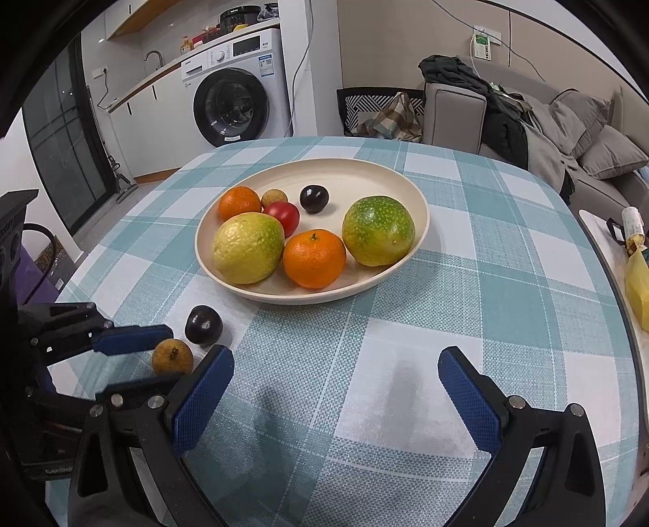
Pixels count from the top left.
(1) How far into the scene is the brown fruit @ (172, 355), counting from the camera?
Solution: 11.7 cm.
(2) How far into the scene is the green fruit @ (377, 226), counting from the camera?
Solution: 14.1 cm.
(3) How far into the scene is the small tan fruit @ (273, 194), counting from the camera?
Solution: 21.2 cm.
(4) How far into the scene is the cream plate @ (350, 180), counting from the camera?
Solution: 25.4 cm.
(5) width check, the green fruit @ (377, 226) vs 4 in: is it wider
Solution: No.
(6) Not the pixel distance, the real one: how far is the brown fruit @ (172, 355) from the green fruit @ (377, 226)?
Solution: 14.3 cm.
